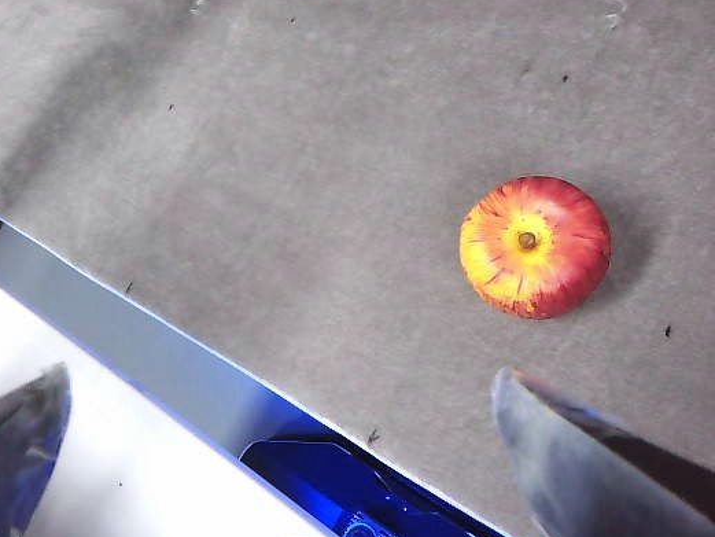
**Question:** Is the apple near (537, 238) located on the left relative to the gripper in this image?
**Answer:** No

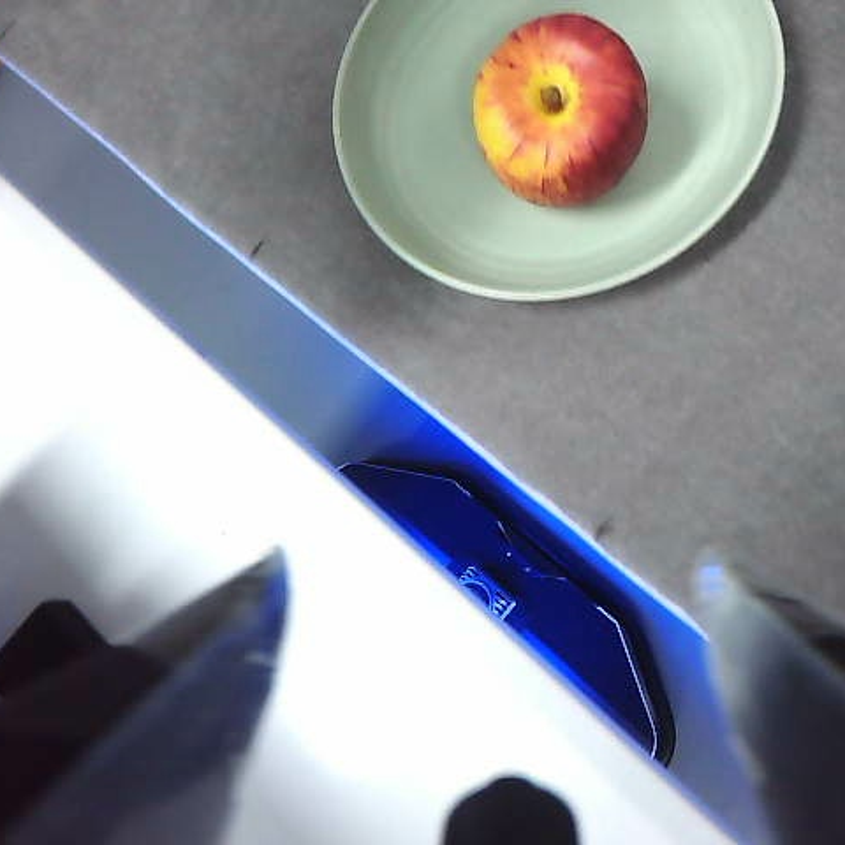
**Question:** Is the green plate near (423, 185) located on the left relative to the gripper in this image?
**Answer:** Yes

